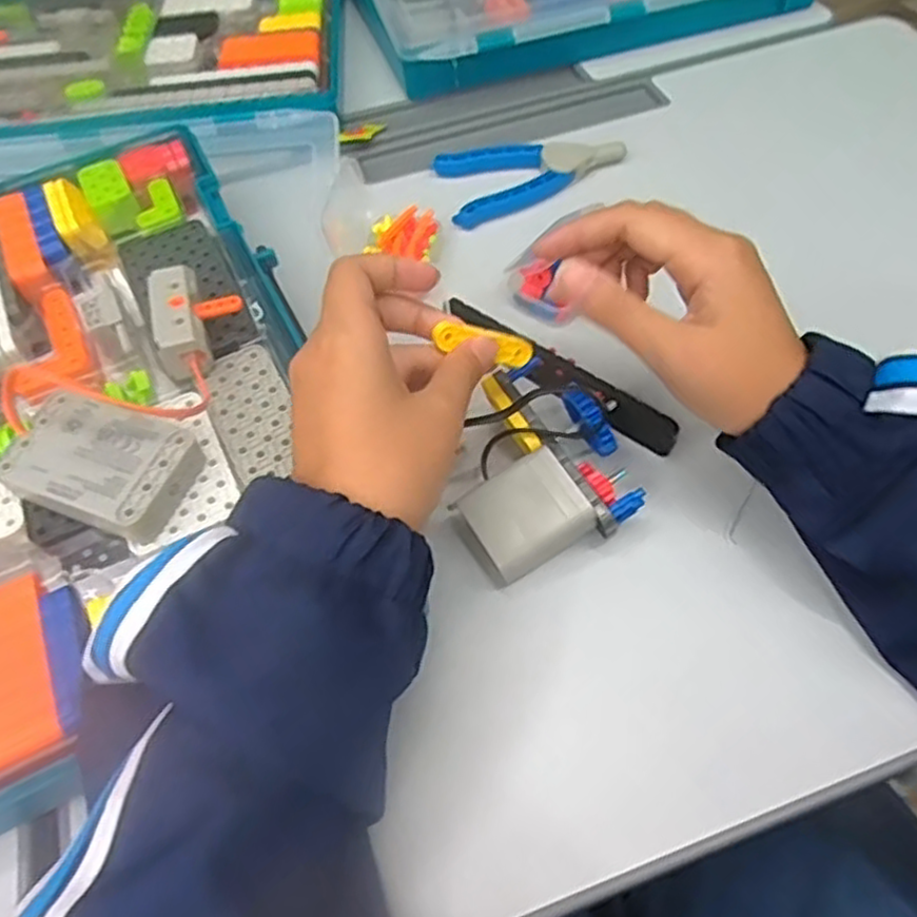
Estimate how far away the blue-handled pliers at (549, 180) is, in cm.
51.7
